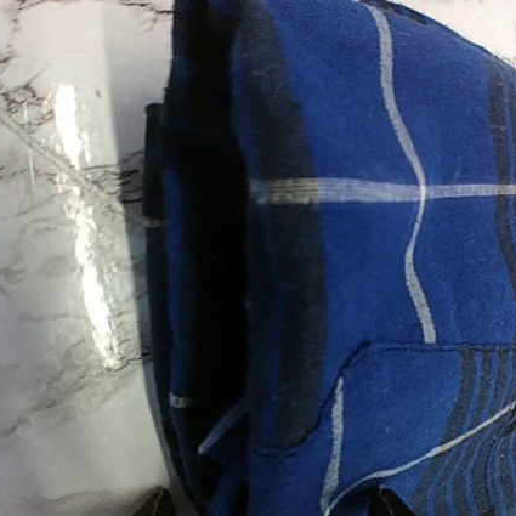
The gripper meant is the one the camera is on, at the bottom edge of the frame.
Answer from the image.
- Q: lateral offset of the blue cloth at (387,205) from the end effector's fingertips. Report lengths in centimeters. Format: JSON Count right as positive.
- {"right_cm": 2.0}
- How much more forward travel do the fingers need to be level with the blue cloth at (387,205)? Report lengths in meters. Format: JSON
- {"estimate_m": 0.008}
